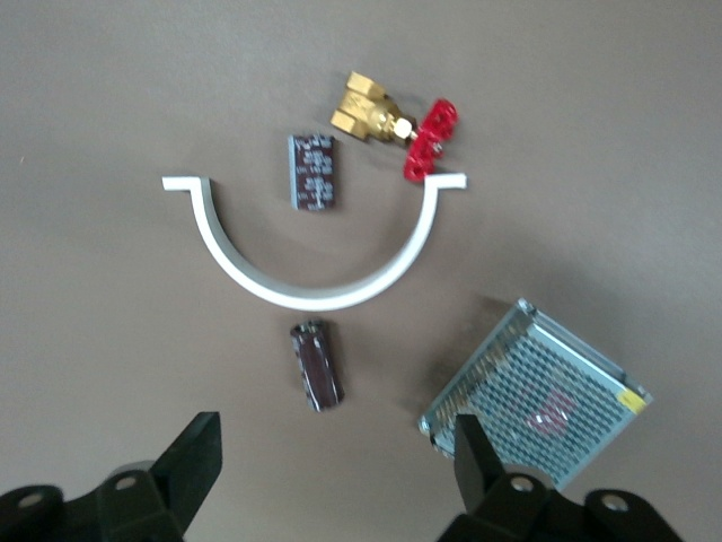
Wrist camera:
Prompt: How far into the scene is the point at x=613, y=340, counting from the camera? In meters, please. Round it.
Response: 0.32 m, roughly.

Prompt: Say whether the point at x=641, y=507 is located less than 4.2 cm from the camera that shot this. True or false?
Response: false

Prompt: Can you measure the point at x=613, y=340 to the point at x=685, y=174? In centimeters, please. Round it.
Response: Around 12 cm, point to point.

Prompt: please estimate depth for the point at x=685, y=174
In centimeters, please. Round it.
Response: It's roughly 29 cm from the lens.

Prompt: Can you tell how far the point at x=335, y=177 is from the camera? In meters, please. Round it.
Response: It's 0.30 m away.

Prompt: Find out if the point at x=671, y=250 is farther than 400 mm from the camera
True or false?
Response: false

